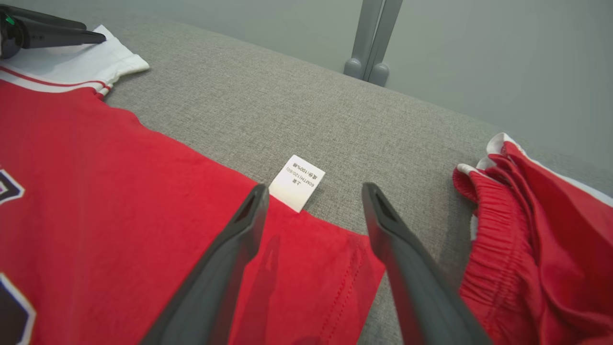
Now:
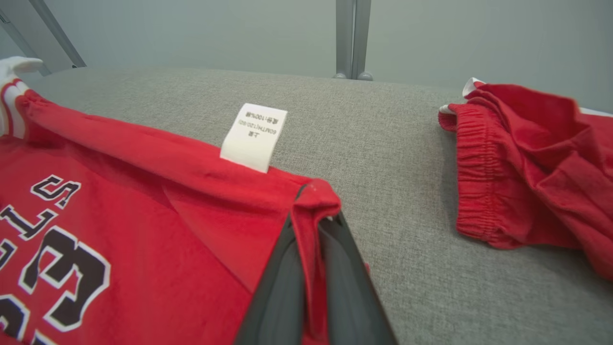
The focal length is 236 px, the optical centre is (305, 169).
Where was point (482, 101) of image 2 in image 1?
[512, 185]
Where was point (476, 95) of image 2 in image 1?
[505, 168]
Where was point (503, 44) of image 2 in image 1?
[537, 69]
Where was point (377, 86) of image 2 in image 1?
[393, 105]
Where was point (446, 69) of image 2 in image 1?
[469, 80]
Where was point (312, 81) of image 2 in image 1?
[321, 80]
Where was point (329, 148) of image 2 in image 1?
[321, 187]
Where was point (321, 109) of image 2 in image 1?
[322, 125]
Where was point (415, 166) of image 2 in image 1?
[413, 233]
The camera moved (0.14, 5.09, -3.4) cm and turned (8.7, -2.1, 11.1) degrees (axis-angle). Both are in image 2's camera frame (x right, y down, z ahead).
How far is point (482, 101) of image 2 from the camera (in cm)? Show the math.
Match in image 1: (512, 185)
Lens distortion: too large to triangulate
Depth by eye ≈ 15.4 cm
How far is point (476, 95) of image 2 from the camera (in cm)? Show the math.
Match in image 1: (505, 168)
Lens distortion: small
Corrected for the turn = (505, 168) rotated by (-8.7, 2.1, -11.1) degrees = (519, 164)
Disparity in y = 164 - 95 = 69 px
Pixels from centre = 164 - 169 = -5 px
Depth = (focal length · move down - pixels from centre · move ahead) / disparity = (236 · 5.09 - (-5) · (-3.4)) / 69 = (1201.24 - 17) / 69 = 1184.24 / 69 = 17.2 cm
